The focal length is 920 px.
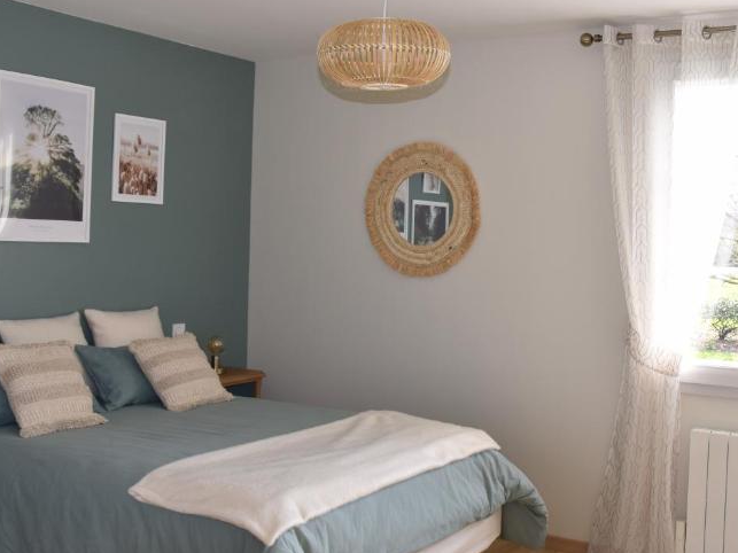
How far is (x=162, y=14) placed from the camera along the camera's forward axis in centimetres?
451

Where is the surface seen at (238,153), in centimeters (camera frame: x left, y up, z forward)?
(80, 76, 564)

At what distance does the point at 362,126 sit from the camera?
5.29 m

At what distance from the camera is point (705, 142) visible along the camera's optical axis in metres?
4.04

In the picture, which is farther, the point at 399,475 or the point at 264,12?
the point at 264,12

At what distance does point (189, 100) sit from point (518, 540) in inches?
119

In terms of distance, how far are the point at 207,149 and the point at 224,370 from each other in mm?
1292

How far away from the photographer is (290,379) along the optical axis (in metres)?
5.63

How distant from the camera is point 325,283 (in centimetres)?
547

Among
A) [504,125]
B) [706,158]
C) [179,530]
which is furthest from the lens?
[504,125]

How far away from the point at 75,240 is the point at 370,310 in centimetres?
164

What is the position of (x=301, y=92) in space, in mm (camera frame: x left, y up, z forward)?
(405, 1106, 5505)

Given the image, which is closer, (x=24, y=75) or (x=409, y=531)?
(x=409, y=531)

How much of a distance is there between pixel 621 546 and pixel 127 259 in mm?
2916

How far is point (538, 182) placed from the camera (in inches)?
183

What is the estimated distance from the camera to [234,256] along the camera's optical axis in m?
5.68

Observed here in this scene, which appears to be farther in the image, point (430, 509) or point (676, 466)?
point (676, 466)

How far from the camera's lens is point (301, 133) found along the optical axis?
18.2 feet

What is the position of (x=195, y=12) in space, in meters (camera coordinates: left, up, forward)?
(0.83, 1.28, 4.44)

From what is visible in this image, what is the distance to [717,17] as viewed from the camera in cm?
406

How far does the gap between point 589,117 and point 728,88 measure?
0.70 m

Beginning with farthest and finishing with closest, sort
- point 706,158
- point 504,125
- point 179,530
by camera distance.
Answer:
point 504,125 → point 706,158 → point 179,530

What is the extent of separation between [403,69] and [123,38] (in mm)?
2457
